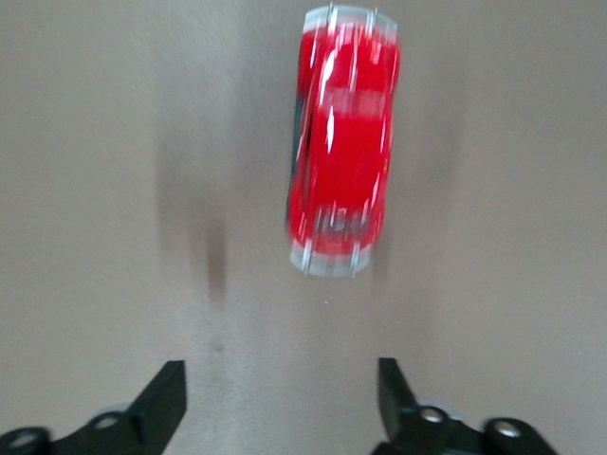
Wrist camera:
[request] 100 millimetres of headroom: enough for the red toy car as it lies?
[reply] yes
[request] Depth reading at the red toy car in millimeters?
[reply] 136 millimetres
